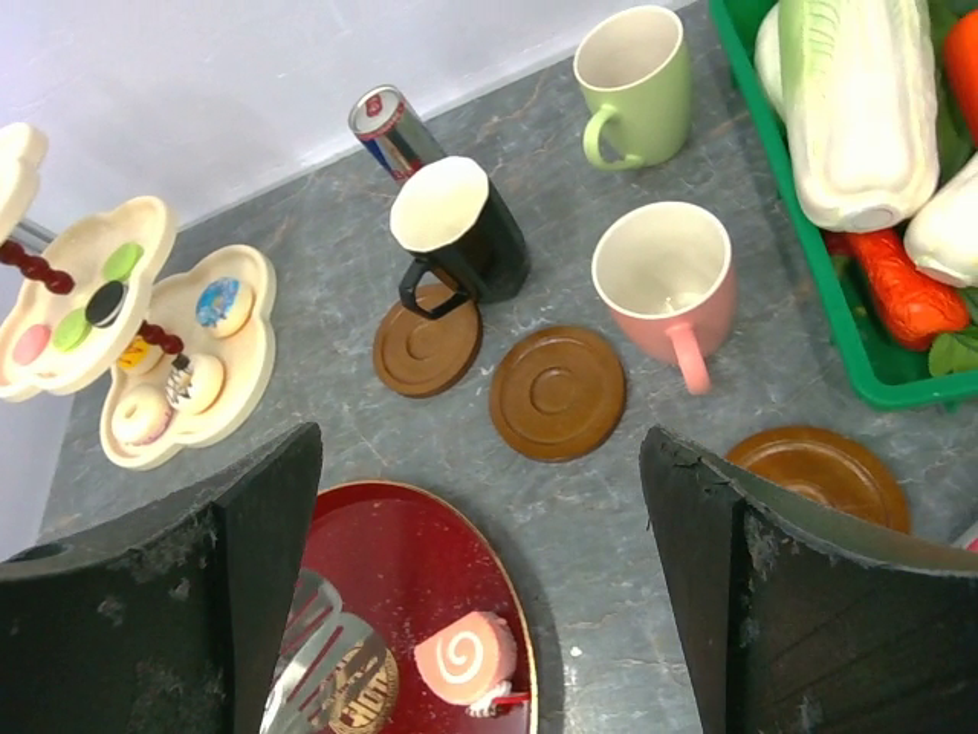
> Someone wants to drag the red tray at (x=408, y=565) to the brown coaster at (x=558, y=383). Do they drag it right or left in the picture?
Right
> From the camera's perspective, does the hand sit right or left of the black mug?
Right
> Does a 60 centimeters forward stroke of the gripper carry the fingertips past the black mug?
Yep
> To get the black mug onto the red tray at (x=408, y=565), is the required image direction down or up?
Down
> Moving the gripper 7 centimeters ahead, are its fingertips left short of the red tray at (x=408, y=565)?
Yep
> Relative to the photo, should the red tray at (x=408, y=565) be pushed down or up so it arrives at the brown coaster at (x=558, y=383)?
Up
